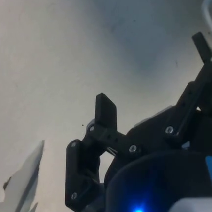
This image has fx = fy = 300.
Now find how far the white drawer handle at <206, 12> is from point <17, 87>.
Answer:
Around 33.2 cm, point to point.
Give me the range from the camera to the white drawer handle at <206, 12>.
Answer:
About 50.1 cm.
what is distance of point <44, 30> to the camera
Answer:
Its depth is about 44.7 cm.
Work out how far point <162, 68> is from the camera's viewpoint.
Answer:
Approximately 51.6 cm.
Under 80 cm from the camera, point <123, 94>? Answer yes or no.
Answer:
Yes
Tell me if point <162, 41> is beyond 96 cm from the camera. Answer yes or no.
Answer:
No
